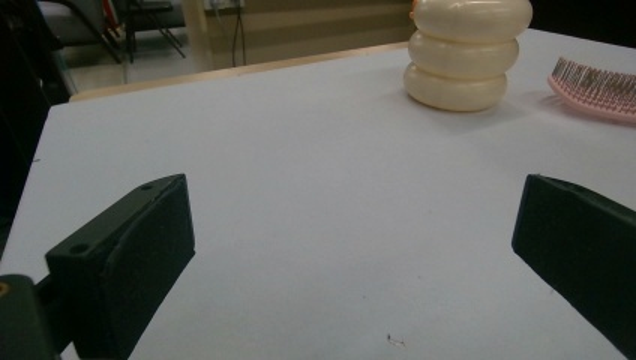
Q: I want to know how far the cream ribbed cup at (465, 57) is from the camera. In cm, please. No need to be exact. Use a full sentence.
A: The cream ribbed cup at (465, 57) appears at a camera distance of 29 centimeters.
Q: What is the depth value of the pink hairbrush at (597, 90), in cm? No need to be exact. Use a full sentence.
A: The pink hairbrush at (597, 90) appears at a camera distance of 33 centimeters.
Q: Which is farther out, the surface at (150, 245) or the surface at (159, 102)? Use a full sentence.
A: Of the pair the surface at (150, 245) and the surface at (159, 102), the one farther out is the surface at (159, 102).
